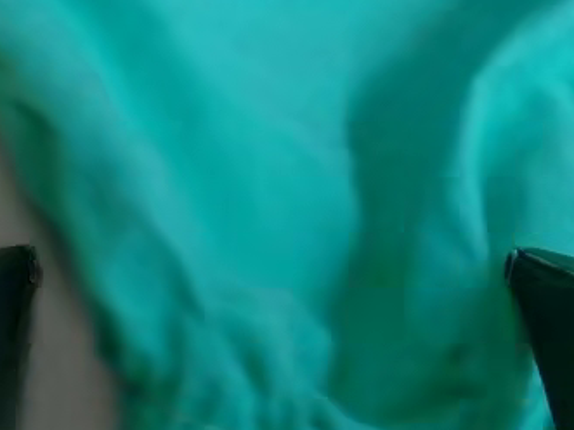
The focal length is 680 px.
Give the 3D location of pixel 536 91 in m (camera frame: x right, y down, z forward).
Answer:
(0.045, -0.022, 0.126)

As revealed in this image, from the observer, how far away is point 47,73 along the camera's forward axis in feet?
0.295

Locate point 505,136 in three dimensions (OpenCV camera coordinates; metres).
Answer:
(0.037, -0.014, 0.119)

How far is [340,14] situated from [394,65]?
0.015 meters

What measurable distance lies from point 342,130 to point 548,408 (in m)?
0.055

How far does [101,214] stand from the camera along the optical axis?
0.085 meters

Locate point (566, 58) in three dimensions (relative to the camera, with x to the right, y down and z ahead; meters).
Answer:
(0.052, -0.030, 0.131)

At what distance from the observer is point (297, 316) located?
9.5cm

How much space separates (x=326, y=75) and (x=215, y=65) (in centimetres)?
2.6

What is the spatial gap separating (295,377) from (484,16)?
0.088 meters

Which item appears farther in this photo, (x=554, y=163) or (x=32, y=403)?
(x=554, y=163)

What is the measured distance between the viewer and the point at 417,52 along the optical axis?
133 mm

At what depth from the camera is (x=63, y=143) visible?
0.087 m

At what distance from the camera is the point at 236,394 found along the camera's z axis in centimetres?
8.3

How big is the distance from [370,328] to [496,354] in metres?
0.018

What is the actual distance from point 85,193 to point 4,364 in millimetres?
23

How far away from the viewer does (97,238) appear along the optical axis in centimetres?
8.5

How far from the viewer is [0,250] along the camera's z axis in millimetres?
87

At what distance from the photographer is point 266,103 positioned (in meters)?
0.112
